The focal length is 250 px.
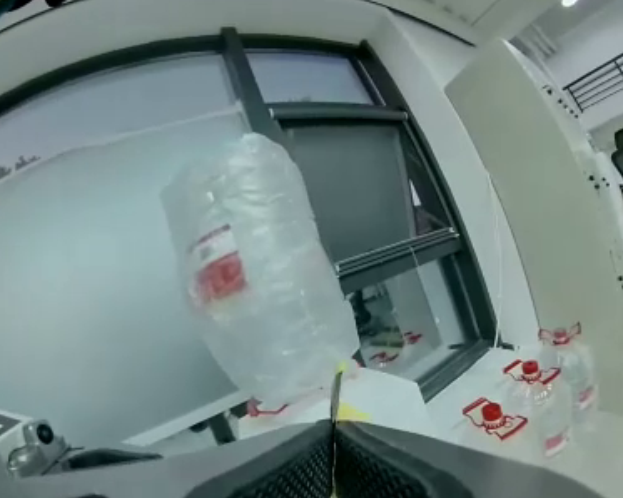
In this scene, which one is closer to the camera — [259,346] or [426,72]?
[259,346]

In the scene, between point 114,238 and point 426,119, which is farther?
point 426,119

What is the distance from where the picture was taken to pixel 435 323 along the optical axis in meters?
1.589

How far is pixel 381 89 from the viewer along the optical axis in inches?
64.58

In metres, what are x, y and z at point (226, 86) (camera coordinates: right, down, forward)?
(-0.453, -0.873, 1.247)

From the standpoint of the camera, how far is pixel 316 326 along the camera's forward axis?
34.3 cm

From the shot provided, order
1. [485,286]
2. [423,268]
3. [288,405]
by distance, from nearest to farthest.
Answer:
[288,405] < [485,286] < [423,268]

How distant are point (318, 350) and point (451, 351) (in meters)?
1.472

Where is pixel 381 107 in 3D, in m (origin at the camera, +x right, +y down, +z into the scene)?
(0.407, -0.868, 1.443)

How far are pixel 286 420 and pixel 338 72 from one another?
2056mm

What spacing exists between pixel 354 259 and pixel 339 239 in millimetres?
183

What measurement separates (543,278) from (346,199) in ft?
3.519

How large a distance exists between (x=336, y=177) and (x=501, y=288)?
1081mm

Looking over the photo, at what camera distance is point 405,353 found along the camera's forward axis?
1676 millimetres

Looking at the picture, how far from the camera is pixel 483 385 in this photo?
908 mm

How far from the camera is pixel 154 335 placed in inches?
33.19

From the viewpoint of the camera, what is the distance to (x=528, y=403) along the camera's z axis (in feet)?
2.061

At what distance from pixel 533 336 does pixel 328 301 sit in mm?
1365

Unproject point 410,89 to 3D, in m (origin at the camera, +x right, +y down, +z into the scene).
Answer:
(0.598, -1.036, 1.452)

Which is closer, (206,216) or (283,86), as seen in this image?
(206,216)

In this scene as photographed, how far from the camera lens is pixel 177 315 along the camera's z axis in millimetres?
893

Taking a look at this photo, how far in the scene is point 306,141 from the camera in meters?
1.260

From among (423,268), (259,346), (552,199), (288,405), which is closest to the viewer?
(259,346)
